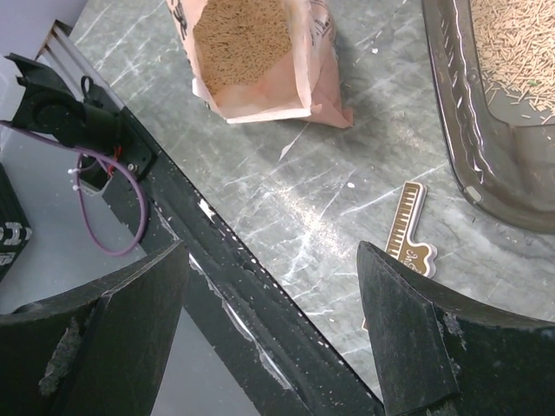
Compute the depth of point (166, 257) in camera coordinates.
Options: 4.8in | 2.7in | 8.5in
4.8in

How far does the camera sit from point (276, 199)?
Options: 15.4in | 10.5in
15.4in

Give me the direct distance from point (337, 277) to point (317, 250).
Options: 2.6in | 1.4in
1.4in

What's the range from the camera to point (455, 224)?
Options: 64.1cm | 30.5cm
30.5cm

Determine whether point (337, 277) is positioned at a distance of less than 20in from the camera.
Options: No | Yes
Yes

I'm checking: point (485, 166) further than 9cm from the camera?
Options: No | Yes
Yes

